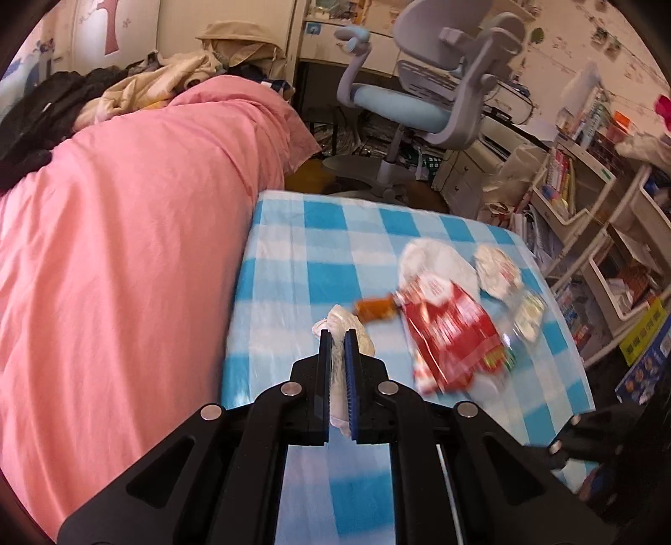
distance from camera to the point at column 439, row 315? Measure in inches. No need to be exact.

9

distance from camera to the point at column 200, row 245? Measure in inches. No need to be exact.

9

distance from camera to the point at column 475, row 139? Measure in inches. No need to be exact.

21

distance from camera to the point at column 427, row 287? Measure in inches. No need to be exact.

10

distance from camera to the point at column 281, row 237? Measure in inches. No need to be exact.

12

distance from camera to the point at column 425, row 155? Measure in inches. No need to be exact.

52

